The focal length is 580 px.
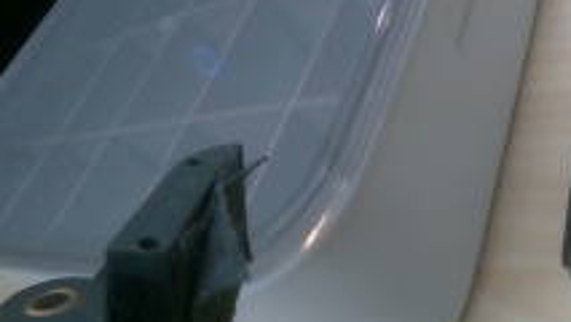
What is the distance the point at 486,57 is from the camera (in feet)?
0.647

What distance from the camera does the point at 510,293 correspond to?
0.183 meters

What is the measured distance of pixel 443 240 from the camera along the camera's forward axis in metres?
0.165

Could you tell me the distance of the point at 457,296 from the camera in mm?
174

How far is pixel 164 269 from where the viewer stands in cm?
6.8

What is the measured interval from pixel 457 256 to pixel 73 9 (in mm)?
333

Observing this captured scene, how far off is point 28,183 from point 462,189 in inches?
8.08

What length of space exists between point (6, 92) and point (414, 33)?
304mm

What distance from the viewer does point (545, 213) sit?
0.190 metres

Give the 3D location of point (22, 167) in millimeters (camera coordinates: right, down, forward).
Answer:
(-127, 3, 301)

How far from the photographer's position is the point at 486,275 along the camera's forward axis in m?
0.191

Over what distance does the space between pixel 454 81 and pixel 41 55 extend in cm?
29.8

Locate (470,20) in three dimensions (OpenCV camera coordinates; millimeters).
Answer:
(62, -47, 188)

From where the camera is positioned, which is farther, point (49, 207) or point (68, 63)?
point (68, 63)

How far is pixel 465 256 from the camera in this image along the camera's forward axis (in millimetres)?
174

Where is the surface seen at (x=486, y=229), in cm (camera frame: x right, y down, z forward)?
(7.2, 2.4, 20.1)

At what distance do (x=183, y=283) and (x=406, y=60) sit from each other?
10.0 centimetres

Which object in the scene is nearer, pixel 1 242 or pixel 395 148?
pixel 395 148

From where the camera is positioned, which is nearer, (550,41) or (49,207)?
(550,41)

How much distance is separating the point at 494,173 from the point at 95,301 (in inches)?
6.33

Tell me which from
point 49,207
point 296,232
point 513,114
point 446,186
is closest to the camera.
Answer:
point 296,232

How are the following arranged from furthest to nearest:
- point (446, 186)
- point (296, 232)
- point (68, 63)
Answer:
1. point (68, 63)
2. point (446, 186)
3. point (296, 232)

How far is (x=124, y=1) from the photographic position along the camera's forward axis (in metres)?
0.362
